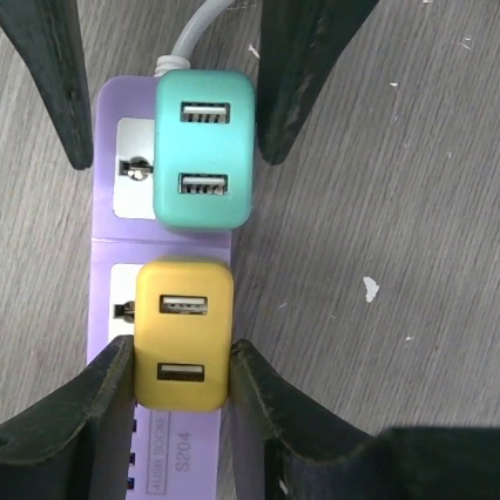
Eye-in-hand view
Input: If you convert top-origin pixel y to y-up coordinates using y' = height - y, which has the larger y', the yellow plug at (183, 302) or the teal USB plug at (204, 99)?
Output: the teal USB plug
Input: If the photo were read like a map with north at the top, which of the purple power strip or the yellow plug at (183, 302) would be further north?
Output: the yellow plug
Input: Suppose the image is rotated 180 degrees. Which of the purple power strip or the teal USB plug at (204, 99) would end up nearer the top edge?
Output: the purple power strip
